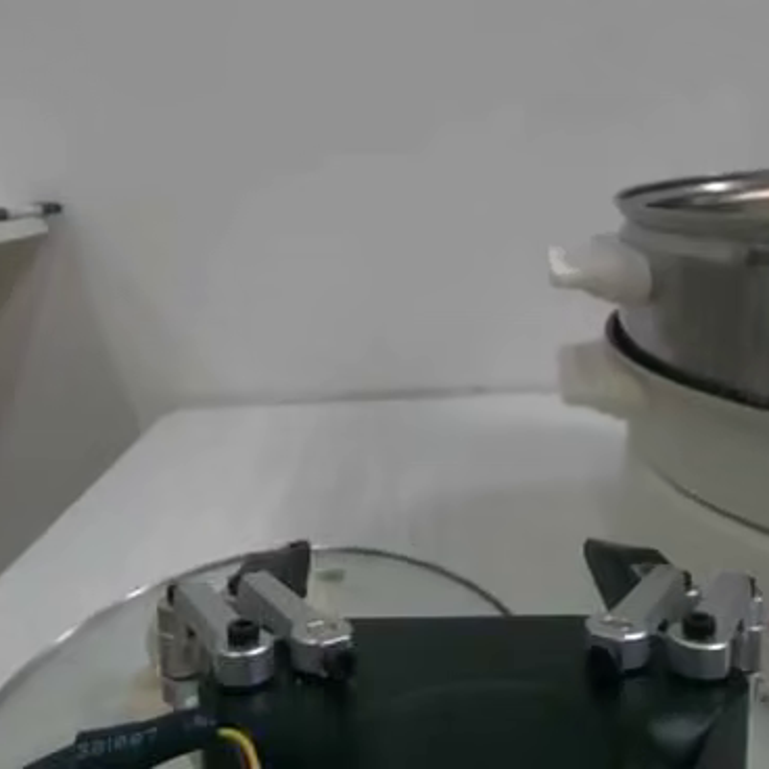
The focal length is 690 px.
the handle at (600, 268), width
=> 4.7 centimeters
